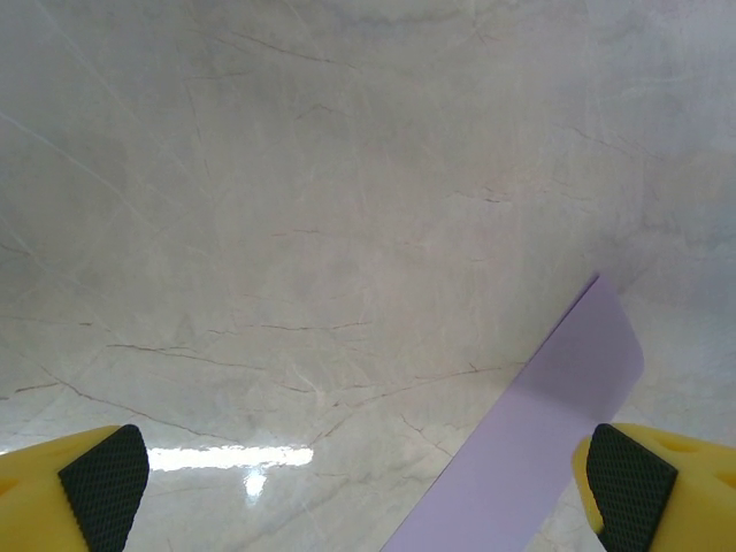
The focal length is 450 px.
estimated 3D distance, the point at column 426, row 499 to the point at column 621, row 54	10 inches
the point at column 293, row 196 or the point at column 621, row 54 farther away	the point at column 621, row 54
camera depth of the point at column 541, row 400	10 inches
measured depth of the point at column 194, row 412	6 inches
